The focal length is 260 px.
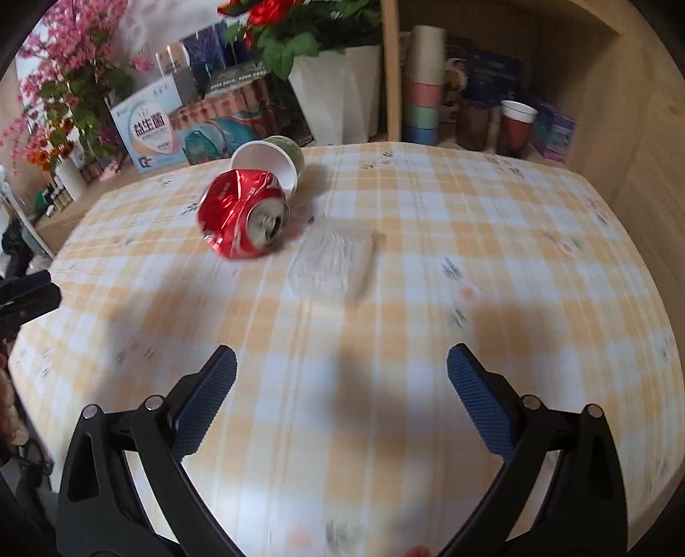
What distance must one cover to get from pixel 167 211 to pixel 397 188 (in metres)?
0.35

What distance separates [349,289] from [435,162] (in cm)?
25.2

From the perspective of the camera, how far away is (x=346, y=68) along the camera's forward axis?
0.31 metres

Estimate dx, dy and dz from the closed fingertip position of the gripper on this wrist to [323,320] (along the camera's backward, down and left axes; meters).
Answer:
(-0.077, 0.000, 0.016)

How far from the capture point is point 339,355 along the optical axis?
187 mm

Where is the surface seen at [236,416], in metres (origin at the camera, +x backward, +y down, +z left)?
(-0.161, 0.103, 0.078)

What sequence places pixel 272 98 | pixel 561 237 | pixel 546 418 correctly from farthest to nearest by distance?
1. pixel 272 98
2. pixel 561 237
3. pixel 546 418

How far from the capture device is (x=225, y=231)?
0.26 m

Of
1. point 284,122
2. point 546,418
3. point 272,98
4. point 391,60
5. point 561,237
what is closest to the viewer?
point 546,418

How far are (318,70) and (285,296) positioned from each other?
33.8cm

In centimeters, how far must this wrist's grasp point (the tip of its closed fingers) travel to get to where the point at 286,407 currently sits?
7.8

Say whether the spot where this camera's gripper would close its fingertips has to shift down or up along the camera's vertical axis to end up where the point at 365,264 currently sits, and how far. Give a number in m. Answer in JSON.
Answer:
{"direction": "up", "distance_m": 0.046}

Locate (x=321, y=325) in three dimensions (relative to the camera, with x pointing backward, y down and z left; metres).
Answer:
(-0.204, 0.040, 0.017)

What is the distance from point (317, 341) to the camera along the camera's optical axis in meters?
0.20

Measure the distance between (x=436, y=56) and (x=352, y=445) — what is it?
1.615ft

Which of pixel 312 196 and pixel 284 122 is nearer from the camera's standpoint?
pixel 312 196

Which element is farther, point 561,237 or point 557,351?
point 561,237

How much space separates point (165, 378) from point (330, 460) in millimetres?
155

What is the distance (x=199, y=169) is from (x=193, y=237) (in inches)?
8.47

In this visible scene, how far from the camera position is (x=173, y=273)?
0.26 metres

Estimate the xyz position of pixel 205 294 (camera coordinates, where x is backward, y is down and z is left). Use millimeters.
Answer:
(-233, 19, 134)

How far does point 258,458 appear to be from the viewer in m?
0.14

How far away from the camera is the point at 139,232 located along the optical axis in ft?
1.06

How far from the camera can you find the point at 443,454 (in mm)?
134

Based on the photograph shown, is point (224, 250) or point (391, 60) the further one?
point (391, 60)

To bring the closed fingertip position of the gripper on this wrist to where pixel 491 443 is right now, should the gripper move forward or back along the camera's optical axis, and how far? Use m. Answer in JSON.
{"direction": "back", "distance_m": 0.068}

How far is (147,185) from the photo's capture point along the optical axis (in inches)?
16.91
